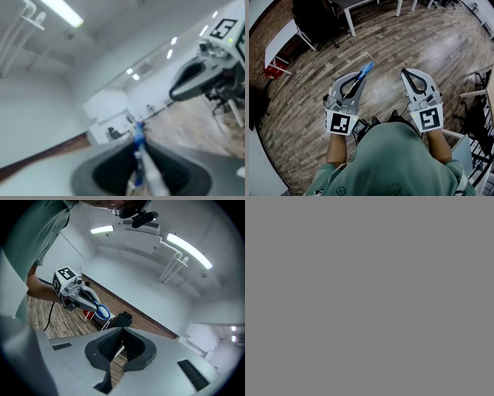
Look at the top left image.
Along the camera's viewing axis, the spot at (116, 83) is 6.1 metres out.
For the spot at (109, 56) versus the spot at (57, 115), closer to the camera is the spot at (57, 115).
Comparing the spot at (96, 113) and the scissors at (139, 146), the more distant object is the spot at (96, 113).
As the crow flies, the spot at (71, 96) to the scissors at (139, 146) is 3.1 metres.
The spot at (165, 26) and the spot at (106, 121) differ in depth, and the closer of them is the spot at (165, 26).
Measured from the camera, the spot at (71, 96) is 2.8 metres away.
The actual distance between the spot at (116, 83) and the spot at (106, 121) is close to 2.8 metres.
